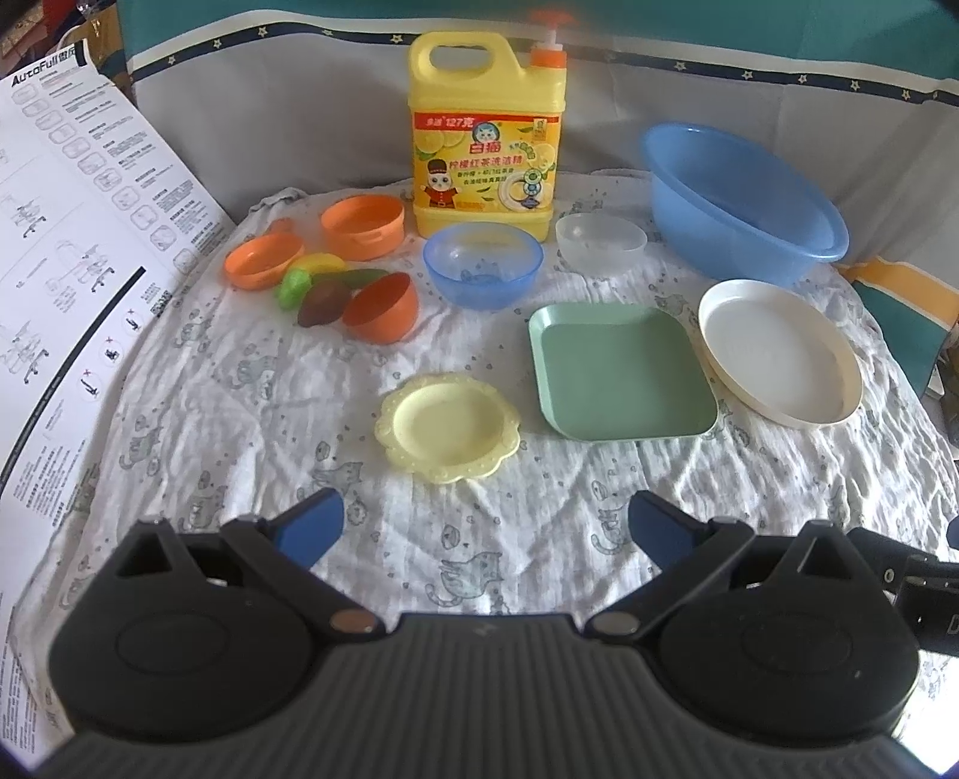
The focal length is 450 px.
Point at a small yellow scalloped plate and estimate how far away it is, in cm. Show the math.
Position in the image: (444, 428)
Opposite edges: (382, 404), (513, 453)
Span in the image = sqrt((513 - 382)^2 + (453 - 404)^2) = 140 px
Physical span: about 9.8 cm
Depth = focal length * physical span / span in the image = 450 * 9.8 / 140 = 31.5 cm
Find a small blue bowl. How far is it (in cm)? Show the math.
Position in the image: (480, 266)
Opposite edges: (426, 266), (540, 266)
Span in the image = 540 - 426 = 114 px
Physical span: about 9.9 cm
Depth = focal length * physical span / span in the image = 450 * 9.9 / 114 = 39.1 cm
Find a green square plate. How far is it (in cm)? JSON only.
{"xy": [617, 369], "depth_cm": 34.7}
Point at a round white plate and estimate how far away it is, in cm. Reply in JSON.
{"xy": [774, 350], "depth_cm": 36.7}
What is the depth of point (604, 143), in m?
0.508
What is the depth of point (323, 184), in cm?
56.0
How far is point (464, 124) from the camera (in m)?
0.365
